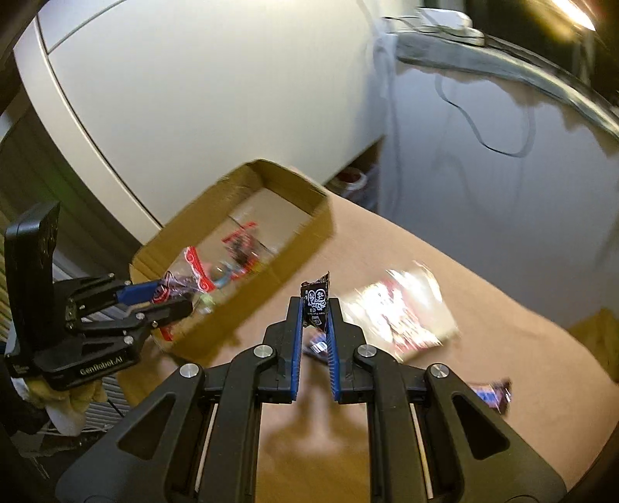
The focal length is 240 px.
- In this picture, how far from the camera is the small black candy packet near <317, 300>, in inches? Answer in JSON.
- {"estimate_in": 5.1}
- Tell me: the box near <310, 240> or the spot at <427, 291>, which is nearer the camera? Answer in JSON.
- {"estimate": "spot at <427, 291>"}
